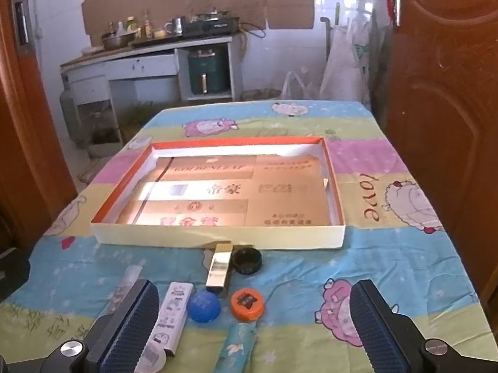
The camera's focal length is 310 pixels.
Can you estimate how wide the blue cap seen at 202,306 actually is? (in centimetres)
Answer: 3.1 centimetres
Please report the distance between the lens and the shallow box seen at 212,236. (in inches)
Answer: 13.1 inches
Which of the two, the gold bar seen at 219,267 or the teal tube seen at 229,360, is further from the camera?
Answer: the gold bar
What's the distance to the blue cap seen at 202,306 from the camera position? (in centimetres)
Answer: 26.5 centimetres
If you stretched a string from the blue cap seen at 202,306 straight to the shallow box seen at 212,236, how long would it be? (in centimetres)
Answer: 8.8 centimetres
